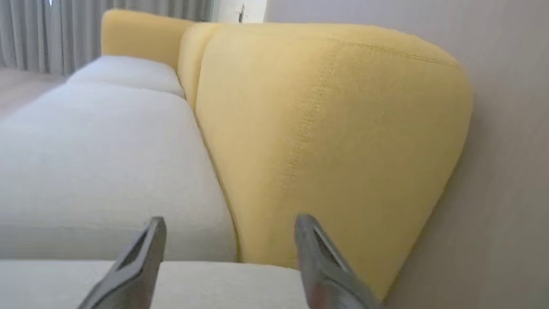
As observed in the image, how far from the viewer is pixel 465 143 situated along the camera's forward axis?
586 mm

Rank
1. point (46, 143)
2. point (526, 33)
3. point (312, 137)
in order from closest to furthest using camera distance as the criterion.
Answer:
point (312, 137) → point (526, 33) → point (46, 143)

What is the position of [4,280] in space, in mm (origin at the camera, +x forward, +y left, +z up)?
(270, 273, -125)

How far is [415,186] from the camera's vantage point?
0.532m

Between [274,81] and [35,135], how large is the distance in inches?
20.55

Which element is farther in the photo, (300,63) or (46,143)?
(46,143)

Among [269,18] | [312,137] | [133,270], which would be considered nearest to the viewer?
[133,270]

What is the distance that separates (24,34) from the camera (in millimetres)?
2804

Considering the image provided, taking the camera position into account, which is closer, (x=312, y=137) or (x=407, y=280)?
(x=312, y=137)

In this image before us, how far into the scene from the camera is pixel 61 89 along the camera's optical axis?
3.663 feet

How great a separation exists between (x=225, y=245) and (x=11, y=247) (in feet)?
1.085

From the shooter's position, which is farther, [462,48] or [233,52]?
[233,52]

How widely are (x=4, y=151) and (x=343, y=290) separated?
708 mm

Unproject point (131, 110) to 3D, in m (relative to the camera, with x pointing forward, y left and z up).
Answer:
(0.976, 0.446, 0.141)

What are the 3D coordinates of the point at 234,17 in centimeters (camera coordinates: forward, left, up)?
(228.4, 28.1, 92.2)

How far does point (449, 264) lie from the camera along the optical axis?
0.571m

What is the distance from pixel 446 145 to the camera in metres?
0.525

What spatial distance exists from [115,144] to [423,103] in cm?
59.3

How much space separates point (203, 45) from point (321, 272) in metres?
1.539

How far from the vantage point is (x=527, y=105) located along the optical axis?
507 millimetres

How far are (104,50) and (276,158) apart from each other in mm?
2431

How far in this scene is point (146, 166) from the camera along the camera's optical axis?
0.622 metres

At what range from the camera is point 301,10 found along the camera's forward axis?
1306mm
